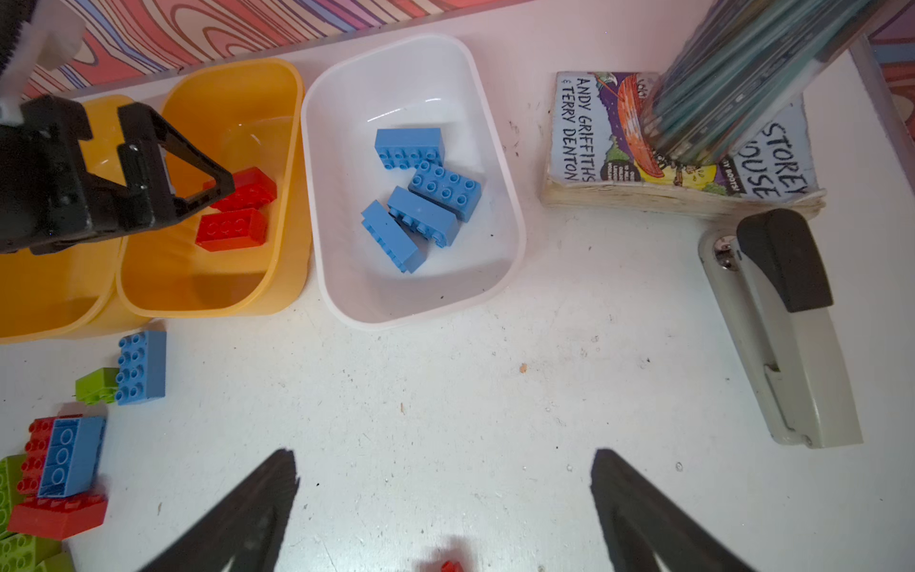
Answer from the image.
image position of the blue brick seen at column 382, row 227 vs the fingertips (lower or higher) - Higher
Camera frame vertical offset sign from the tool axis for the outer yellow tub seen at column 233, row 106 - Up
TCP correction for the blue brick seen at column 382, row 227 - 1.9 inches left and 0.0 inches up
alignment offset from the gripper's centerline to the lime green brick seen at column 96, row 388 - 12.7 inches left and 5.2 inches down
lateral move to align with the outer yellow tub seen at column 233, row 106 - 9.0 inches left
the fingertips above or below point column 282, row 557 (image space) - Above
